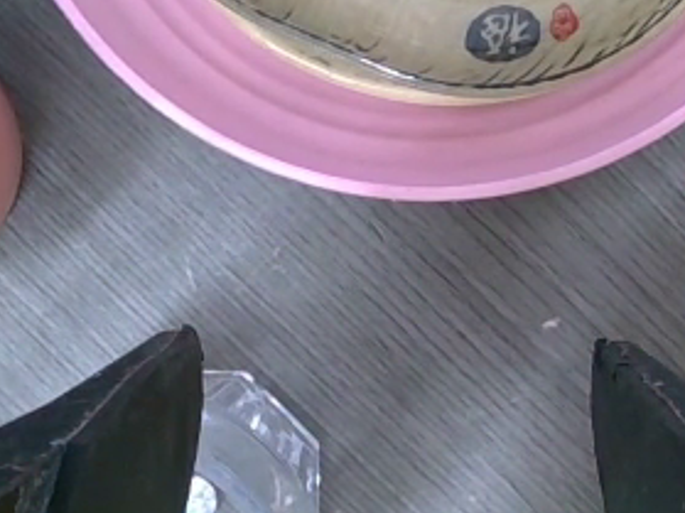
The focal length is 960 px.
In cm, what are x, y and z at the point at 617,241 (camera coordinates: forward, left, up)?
(23.7, -6.9, 0.4)

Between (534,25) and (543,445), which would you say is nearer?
(534,25)

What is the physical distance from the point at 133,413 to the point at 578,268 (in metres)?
0.151

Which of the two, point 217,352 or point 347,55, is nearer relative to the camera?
point 347,55

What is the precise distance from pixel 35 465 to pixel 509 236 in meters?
0.164

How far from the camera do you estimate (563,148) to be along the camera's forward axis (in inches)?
8.38

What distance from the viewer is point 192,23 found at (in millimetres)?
221

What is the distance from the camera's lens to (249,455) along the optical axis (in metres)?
0.249

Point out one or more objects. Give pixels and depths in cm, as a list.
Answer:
- plate (357, 138): 22.0 cm

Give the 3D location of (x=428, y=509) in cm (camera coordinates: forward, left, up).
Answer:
(24.7, -2.2, -6.5)

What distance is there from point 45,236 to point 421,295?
9.7 cm

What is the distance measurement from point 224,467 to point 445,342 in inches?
2.57

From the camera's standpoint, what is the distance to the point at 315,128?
22.0cm

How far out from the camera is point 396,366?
0.802 feet

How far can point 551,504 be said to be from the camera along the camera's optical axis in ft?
0.802

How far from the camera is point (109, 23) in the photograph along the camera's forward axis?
217 millimetres

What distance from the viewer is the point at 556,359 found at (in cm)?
24.1

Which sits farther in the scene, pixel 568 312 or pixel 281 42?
pixel 568 312
